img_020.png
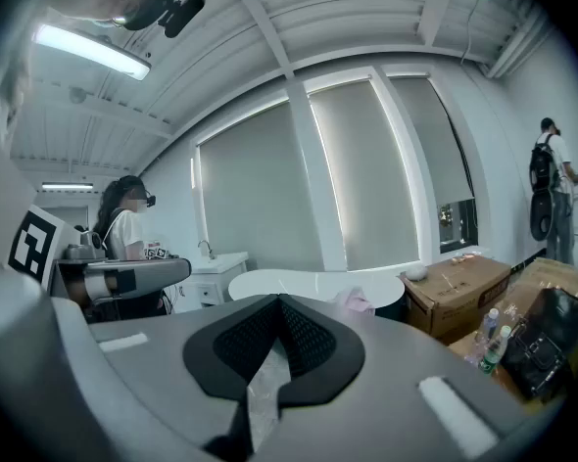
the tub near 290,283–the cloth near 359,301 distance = 81 cm.
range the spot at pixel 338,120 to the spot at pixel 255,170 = 108 cm.
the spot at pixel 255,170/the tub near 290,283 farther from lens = The spot at pixel 255,170.
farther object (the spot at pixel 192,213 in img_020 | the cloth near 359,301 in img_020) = The spot at pixel 192,213 in img_020.
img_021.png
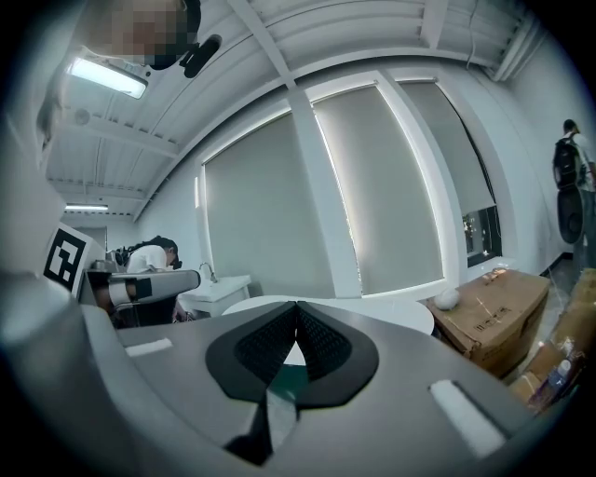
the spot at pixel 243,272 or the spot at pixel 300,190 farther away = The spot at pixel 243,272.
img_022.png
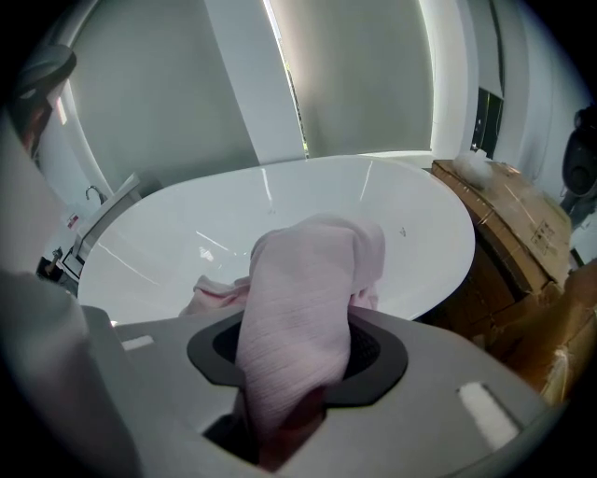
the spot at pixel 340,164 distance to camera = 49 cm.
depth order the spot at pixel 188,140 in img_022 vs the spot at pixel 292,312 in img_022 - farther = The spot at pixel 188,140 in img_022.
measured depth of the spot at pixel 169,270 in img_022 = 55 cm.
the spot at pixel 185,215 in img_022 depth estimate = 60 cm.
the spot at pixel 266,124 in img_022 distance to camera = 46 cm.
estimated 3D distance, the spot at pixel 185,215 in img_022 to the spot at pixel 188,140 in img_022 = 43 cm.
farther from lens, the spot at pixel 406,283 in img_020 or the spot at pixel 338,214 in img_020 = The spot at pixel 338,214 in img_020.
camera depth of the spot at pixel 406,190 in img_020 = 120 cm.
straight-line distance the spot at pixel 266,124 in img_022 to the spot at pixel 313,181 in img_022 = 30 cm.
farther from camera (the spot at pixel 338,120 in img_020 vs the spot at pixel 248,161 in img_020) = The spot at pixel 248,161 in img_020.
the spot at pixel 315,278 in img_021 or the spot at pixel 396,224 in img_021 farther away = The spot at pixel 315,278 in img_021.
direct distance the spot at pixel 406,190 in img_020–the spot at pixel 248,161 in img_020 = 174 cm.
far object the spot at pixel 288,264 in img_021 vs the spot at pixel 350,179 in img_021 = The spot at pixel 288,264 in img_021.
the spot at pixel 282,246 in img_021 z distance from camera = 137 cm.
